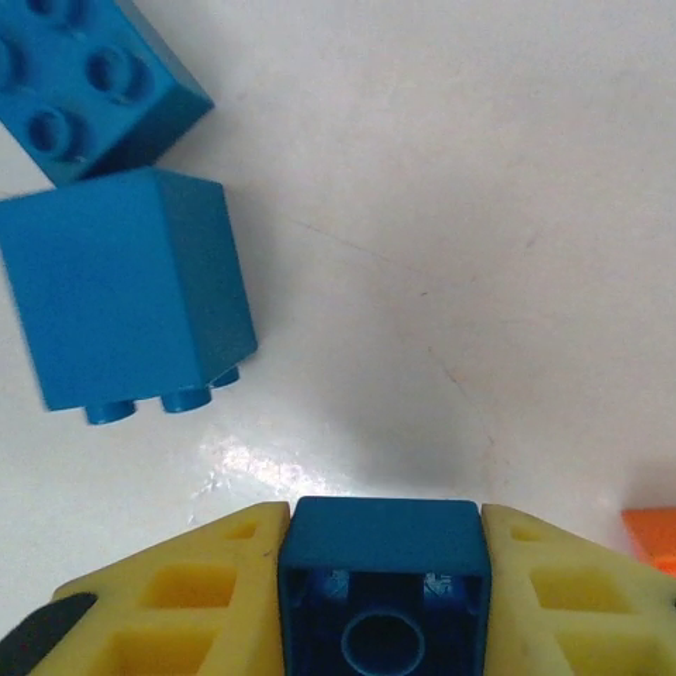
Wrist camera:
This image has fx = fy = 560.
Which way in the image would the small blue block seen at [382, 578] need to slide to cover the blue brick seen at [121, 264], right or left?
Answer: left
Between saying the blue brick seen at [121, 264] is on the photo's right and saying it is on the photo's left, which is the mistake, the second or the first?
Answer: the first
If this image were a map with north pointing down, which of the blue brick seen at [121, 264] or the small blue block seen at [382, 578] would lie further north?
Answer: the small blue block
